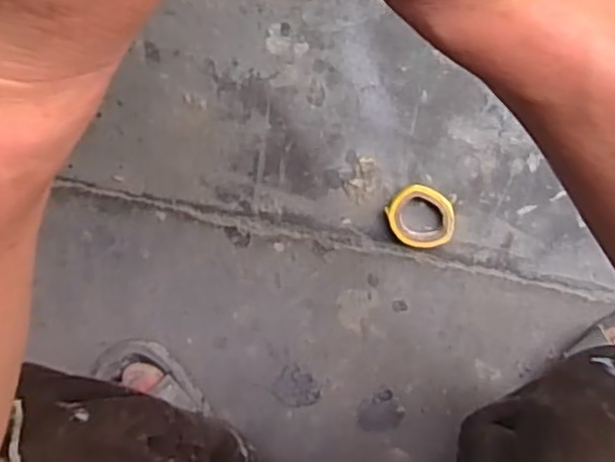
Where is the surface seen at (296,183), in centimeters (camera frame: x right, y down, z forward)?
(-0.8, -4.1, 60.5)

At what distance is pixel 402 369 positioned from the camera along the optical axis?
0.640 meters

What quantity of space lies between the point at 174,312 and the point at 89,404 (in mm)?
309

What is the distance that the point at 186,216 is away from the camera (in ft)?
2.055

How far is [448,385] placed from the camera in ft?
2.089

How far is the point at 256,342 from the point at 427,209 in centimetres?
19.9

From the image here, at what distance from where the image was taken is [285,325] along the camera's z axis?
64.1 centimetres

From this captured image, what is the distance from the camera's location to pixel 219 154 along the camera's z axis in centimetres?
60.8

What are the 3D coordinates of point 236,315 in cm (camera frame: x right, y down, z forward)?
(-6.2, 7.5, 64.5)

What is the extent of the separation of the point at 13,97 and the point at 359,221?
442 mm

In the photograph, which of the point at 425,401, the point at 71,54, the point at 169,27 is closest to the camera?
the point at 71,54

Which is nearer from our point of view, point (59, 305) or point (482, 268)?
point (482, 268)

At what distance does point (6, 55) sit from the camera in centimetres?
17.0

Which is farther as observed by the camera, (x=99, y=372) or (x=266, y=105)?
(x=99, y=372)

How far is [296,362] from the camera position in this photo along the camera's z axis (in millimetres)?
651

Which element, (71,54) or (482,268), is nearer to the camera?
(71,54)

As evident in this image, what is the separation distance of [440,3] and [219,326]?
497 millimetres

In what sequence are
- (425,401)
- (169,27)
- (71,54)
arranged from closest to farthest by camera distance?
(71,54) < (169,27) < (425,401)

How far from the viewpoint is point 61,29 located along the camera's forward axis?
0.545 feet

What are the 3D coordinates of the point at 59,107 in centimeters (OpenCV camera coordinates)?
(-6.3, -3.2, 18.5)

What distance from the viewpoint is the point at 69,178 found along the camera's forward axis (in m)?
0.628

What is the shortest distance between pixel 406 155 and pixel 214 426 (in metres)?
0.267

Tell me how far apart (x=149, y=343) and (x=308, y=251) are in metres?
0.169
